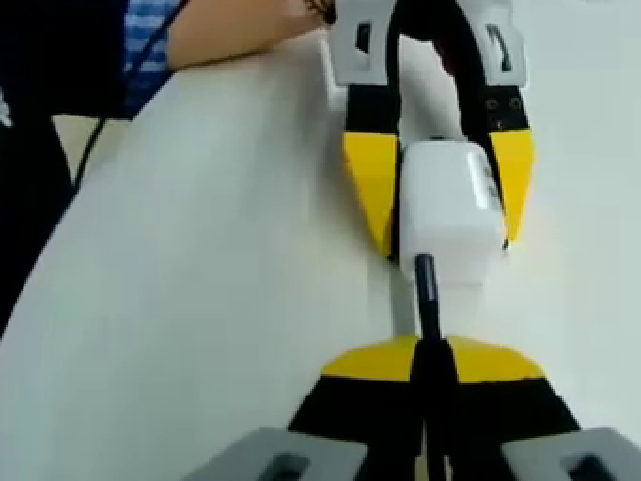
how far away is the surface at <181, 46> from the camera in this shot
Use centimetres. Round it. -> 27 cm, roughly.
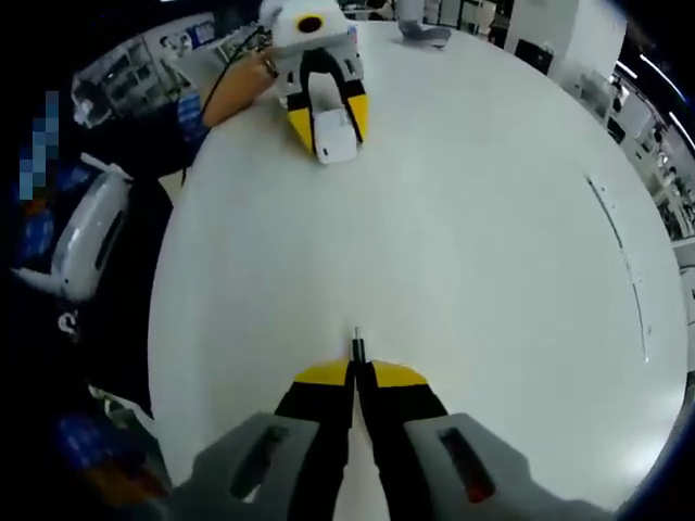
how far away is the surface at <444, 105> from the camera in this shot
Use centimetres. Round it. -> 26 cm, roughly.
